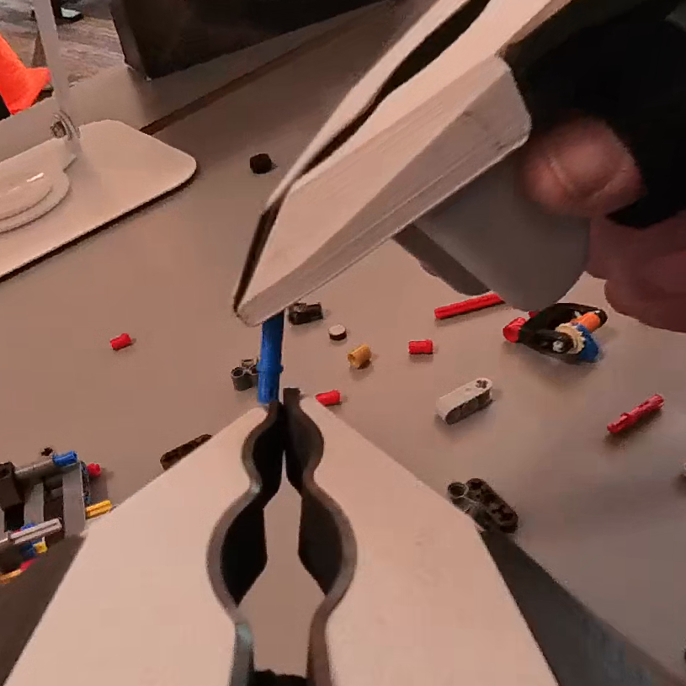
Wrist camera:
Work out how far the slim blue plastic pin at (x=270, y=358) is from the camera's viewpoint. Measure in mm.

Estimated at 154 mm.

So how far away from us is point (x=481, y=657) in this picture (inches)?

Approximately 2.8 in.

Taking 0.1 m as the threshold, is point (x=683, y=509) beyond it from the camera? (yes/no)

Yes.

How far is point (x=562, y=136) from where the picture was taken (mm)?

139 mm from the camera.

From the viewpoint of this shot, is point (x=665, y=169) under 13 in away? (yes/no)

Yes.

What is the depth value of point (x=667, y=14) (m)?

Estimated at 0.134 m.

